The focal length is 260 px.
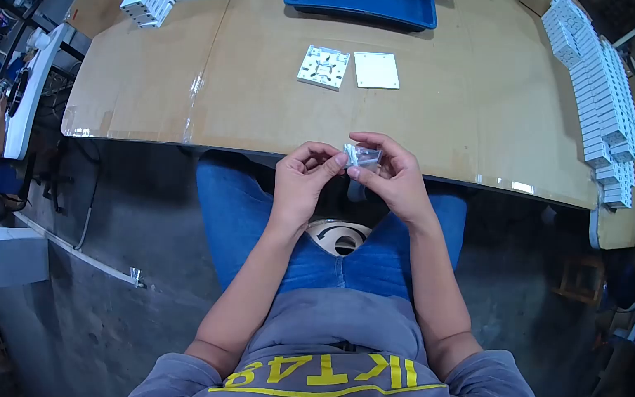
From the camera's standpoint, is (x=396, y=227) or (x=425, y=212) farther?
(x=396, y=227)

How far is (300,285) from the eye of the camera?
436 millimetres

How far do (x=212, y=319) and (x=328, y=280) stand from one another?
0.701 feet

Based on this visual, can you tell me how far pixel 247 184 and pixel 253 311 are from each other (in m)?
0.302

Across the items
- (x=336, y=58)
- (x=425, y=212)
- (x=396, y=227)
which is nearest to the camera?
(x=425, y=212)

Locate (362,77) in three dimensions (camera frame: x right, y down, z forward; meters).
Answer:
(0.093, -0.239, 0.461)

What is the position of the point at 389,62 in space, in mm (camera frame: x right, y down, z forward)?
(154, -278, 461)

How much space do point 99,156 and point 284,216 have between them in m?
1.573

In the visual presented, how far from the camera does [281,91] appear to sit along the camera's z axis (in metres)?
0.469

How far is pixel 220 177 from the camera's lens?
555mm

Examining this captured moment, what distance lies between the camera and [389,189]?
1.069 ft

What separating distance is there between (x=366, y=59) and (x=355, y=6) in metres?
0.177

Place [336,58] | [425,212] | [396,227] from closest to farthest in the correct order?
[425,212] < [336,58] < [396,227]

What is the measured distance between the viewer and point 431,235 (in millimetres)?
338

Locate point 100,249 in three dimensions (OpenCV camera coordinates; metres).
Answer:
(-1.427, 0.367, 1.210)

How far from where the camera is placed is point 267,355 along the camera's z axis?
31.1 centimetres

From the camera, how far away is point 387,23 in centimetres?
46.7

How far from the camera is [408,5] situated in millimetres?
470

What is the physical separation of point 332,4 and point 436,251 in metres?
0.582

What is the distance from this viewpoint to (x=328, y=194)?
3.514 feet

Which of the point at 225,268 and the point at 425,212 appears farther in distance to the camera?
the point at 225,268

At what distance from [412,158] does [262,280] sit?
0.273 metres

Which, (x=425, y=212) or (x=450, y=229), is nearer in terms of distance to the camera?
(x=425, y=212)
